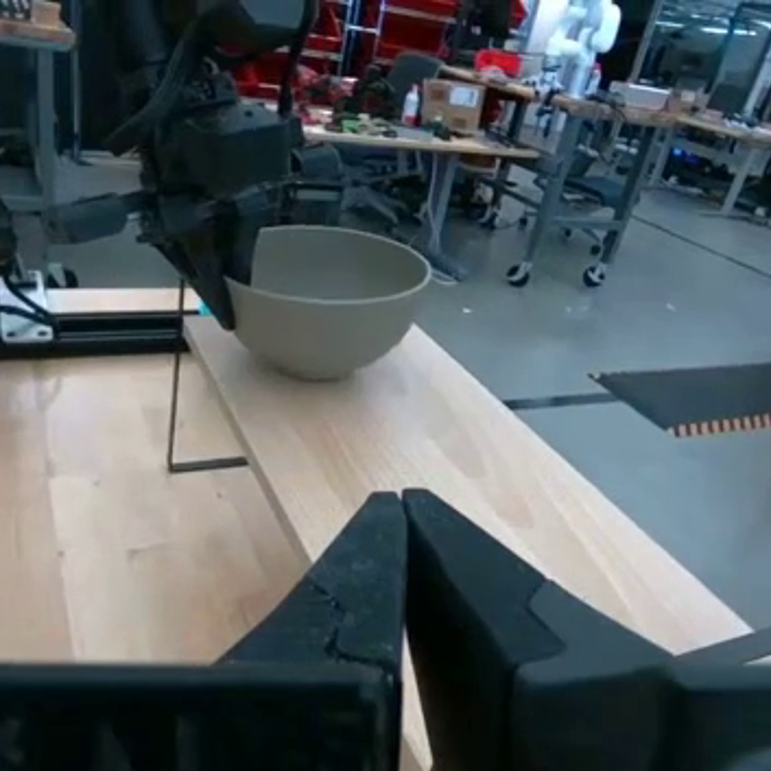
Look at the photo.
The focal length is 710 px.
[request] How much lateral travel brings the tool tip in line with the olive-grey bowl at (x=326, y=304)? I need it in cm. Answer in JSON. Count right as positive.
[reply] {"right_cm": -1.0}
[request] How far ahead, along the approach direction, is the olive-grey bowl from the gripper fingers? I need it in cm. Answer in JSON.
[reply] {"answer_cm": 31.6}
